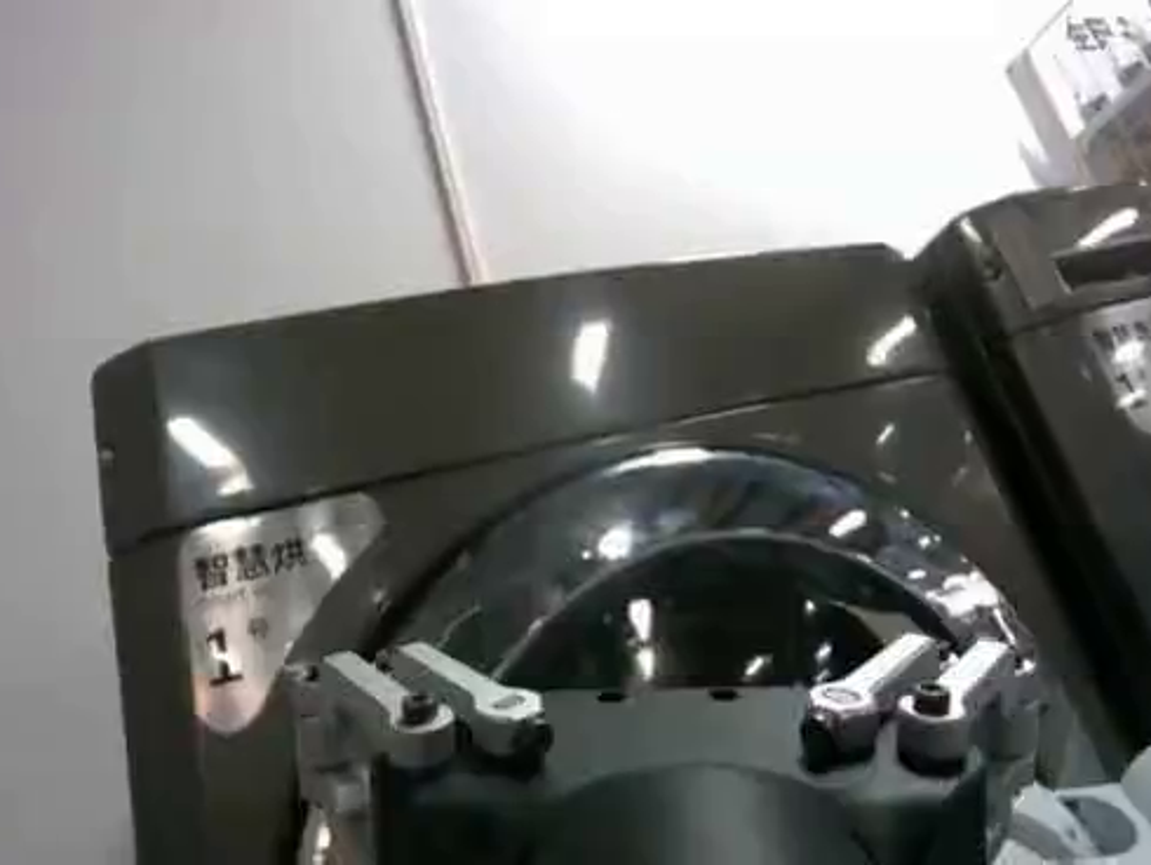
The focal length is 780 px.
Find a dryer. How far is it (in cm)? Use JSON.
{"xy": [398, 468], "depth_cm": 49.4}
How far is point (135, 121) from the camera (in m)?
1.309
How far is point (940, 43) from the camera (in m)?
1.931
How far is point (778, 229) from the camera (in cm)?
161.2
